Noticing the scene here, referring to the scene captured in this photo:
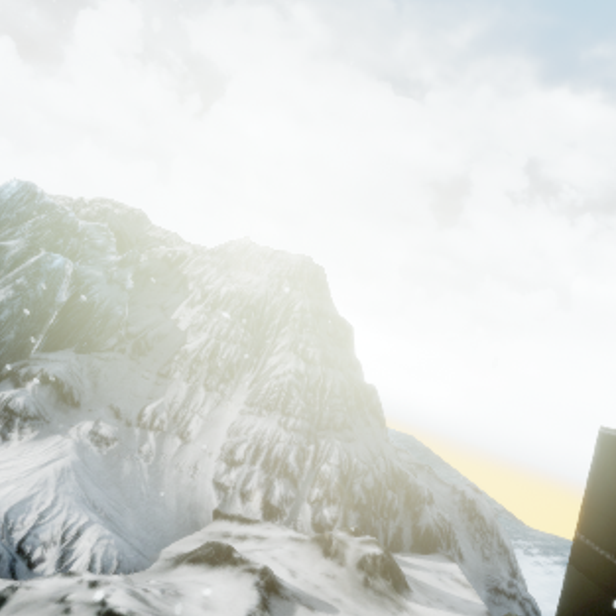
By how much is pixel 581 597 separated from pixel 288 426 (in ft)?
17.3

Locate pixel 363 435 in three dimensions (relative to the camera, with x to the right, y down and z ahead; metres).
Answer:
(1.11, 2.44, 12.51)

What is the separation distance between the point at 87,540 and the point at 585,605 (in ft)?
20.1

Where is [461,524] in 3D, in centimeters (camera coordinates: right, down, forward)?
(339, 467, 1411)

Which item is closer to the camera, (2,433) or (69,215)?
(2,433)

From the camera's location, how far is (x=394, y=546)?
11125 millimetres

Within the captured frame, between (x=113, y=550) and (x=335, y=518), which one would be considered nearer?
(x=113, y=550)

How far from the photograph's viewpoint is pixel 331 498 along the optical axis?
10.8 meters

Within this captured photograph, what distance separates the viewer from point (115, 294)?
13.5m

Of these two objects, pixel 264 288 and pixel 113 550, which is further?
pixel 264 288

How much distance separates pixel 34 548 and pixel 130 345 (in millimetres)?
5341

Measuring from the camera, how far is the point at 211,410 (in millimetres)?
11853

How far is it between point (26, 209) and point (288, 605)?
1105 cm

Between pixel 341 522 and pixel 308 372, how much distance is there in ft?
9.66

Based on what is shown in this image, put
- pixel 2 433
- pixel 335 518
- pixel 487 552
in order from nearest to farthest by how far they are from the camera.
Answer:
1. pixel 2 433
2. pixel 335 518
3. pixel 487 552

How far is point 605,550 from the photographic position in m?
7.84

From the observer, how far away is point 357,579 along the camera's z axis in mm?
8245

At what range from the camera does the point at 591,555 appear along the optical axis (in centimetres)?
812

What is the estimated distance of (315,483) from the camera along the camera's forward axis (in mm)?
10935

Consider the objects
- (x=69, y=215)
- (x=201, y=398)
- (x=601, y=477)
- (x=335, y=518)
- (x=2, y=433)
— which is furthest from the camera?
(x=69, y=215)

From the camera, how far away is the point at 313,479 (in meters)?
11.0

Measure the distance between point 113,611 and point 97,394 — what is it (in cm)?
625

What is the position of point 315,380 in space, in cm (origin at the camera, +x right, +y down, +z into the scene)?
(19, 137, 1243)
